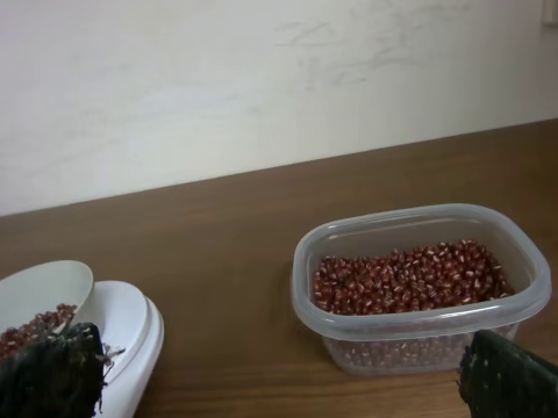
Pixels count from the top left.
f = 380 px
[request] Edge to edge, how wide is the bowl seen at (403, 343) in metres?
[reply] The bowl seen at (403, 343): about 0.155 m.
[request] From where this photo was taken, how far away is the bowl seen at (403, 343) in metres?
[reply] Depth: 0.237 m.
